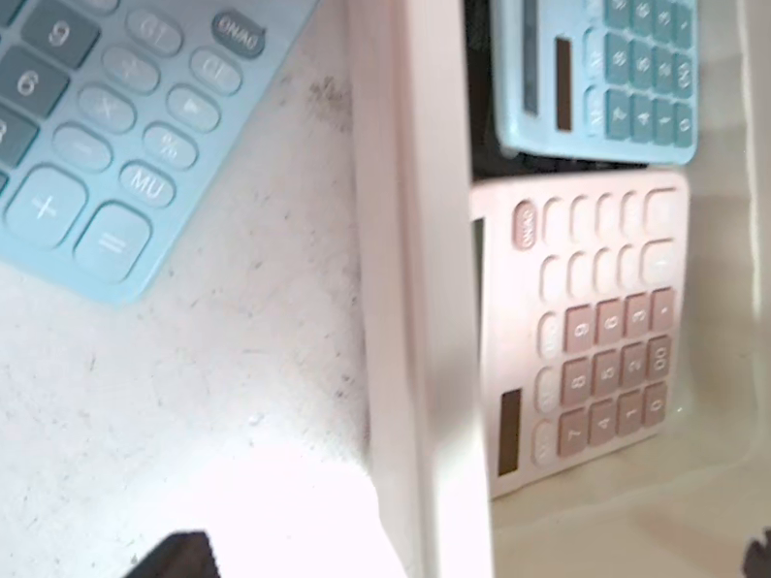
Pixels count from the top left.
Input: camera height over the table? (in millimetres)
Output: approximately 258 mm
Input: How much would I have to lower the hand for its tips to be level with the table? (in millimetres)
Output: approximately 171 mm
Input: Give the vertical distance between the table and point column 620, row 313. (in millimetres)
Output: approximately 29 mm
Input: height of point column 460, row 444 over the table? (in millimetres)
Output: approximately 133 mm
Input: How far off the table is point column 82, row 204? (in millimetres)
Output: approximately 18 mm
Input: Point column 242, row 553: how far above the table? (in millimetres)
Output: approximately 0 mm
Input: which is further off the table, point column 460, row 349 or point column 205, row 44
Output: point column 460, row 349
